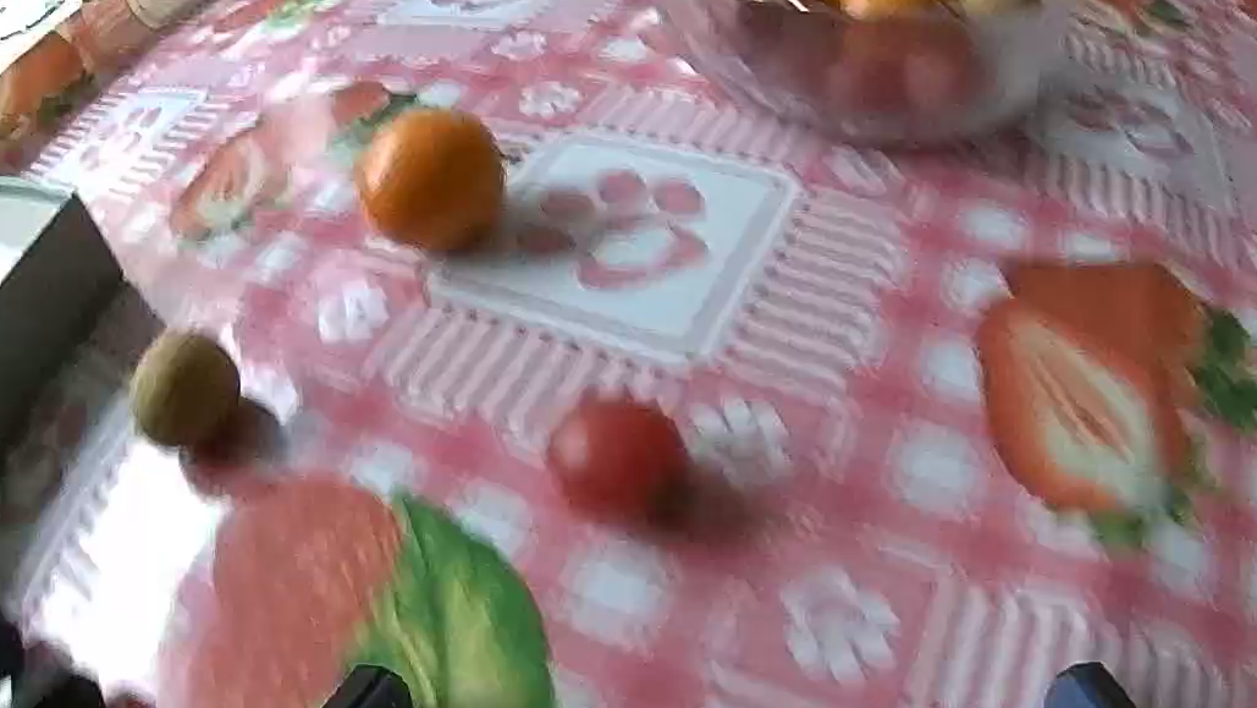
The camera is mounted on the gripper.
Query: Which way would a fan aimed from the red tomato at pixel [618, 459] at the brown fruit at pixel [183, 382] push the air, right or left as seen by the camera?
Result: left
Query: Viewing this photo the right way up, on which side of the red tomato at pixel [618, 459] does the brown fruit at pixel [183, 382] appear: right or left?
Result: left
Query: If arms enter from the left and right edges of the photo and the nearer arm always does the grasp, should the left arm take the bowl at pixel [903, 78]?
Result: no
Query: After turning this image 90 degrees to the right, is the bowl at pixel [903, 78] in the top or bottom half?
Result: bottom
